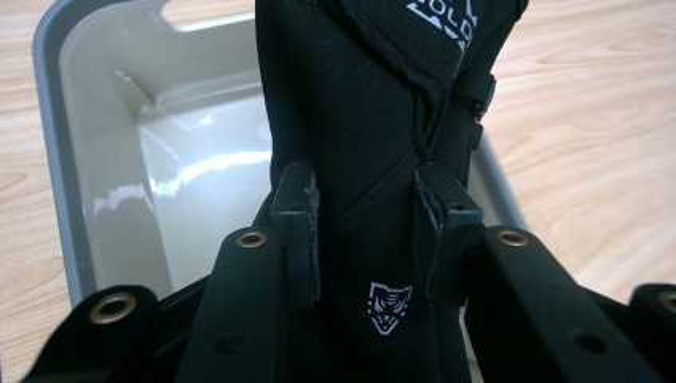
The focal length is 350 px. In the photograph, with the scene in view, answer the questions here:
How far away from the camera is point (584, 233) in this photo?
0.875ft

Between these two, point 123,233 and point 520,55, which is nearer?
point 123,233

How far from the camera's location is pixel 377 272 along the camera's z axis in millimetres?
89

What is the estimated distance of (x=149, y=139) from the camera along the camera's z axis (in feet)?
0.779

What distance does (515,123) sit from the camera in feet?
0.938

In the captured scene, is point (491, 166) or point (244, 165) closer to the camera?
point (491, 166)

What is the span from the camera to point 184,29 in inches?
8.32

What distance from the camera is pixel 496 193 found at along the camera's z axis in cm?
16.4

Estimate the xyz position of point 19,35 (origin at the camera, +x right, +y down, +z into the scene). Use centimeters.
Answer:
(-22.3, -10.9, 24.2)

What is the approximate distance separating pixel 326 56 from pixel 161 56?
188 millimetres

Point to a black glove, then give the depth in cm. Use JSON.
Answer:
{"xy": [359, 120], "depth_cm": 8.4}

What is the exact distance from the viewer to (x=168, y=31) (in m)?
0.207

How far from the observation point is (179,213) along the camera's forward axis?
0.746 feet

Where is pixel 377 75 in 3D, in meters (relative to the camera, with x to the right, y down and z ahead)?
(0.010, -0.027, 0.082)

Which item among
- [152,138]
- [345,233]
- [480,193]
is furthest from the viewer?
[152,138]

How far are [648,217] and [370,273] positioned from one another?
1.017 feet

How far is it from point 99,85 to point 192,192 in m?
0.081

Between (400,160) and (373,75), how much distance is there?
22 millimetres
